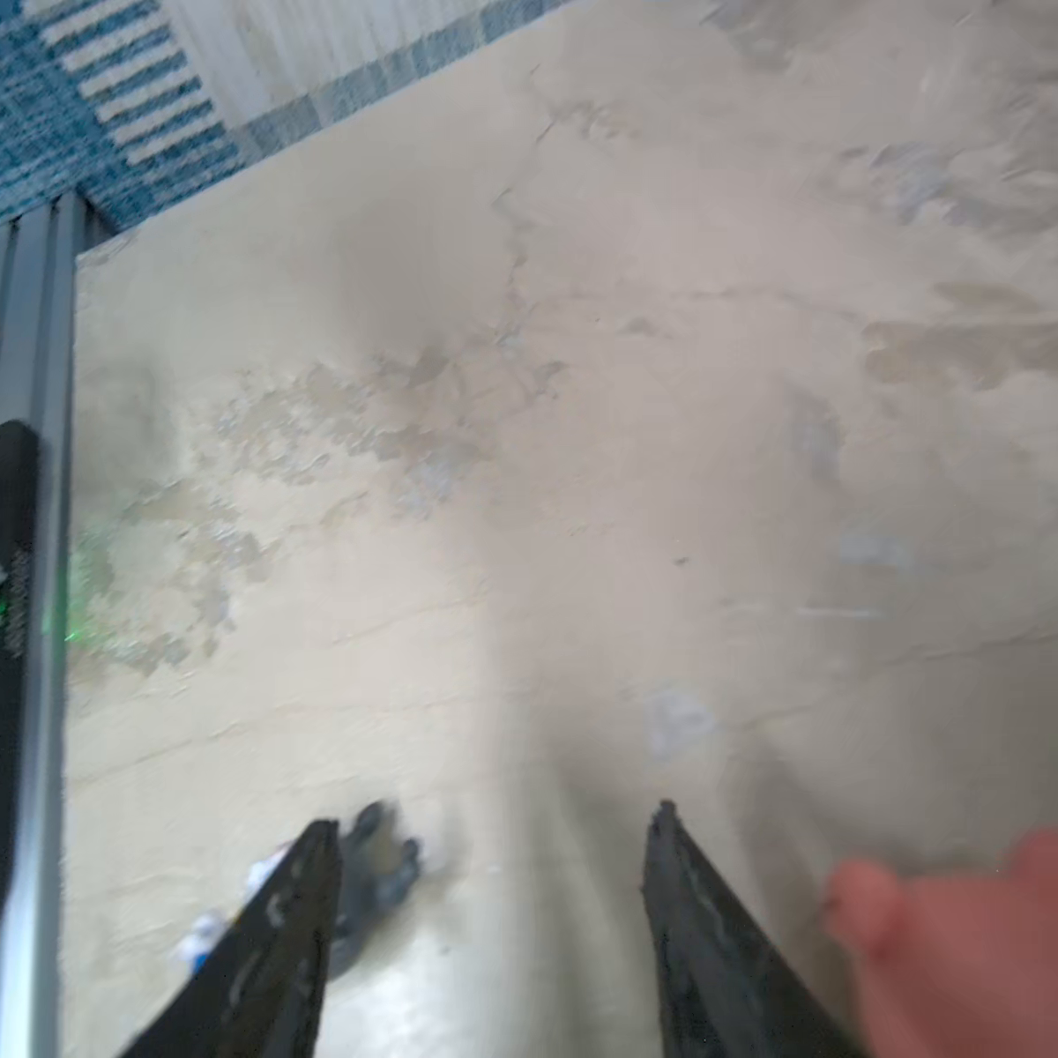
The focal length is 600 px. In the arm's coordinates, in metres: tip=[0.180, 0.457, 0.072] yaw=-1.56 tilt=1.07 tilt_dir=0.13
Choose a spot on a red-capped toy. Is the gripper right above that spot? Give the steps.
Red-capped toy: pixel (992, 972)
Where the gripper would land: (542, 889)
Gap right in the image ≈ 0.075 m
Gap up in the image ≈ -0.015 m
Image right, in the arm's axes = (cos(yaw), sin(yaw)) = (cos(-1.56), sin(-1.56)) = (0.011, -1.000)
Image up, in the arm's axes = (-sin(yaw), cos(yaw)) = (1.000, 0.011)
Move = gap right * image right + gap up * image up = 0.075 * (0.011, -1.000) + (-0.015) * (1.000, 0.011) = (-0.014, -0.075) m
New position = tip + move = (0.180, 0.457) + (-0.014, -0.075) = (0.166, 0.382) m
Distance to move = sqrt((-0.014)^2 + (-0.075)^2) = 0.076 m
Lined up (within 0.02 m)? 0.076 >= 0.02, so no
